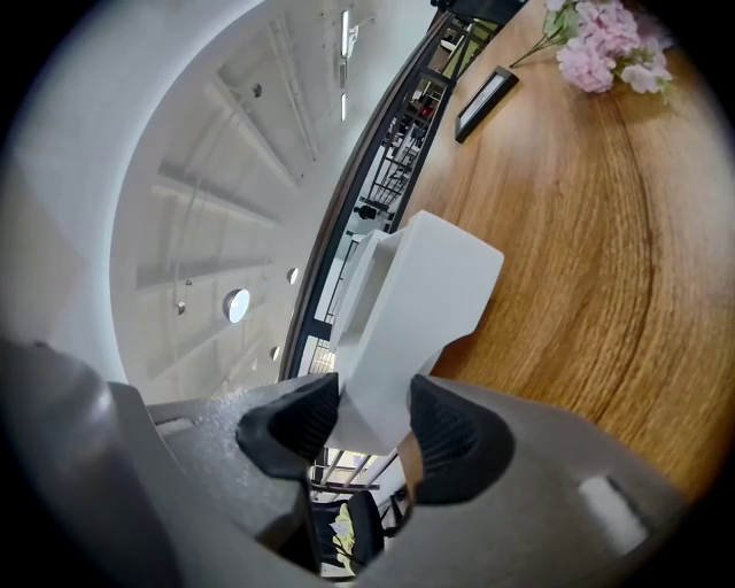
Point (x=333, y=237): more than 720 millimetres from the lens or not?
No
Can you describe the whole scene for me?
A gripper with black ridged fingertips is at a white, hollow-looking object beside a wooden surface, seen through a tilted fisheye lens. Pink flowers and a small dark-framed item lie on the wood. Beyond it are dark-framed windows or partitions and a white ceiling with lights.
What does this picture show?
It shows a gripper's two black-tipped fingers at a white object next to a wood-grain tabletop with pink flowers on it, in a bright indoor space.
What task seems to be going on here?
Gripping or handling a white object
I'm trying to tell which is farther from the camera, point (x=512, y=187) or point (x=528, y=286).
Point (x=512, y=187)
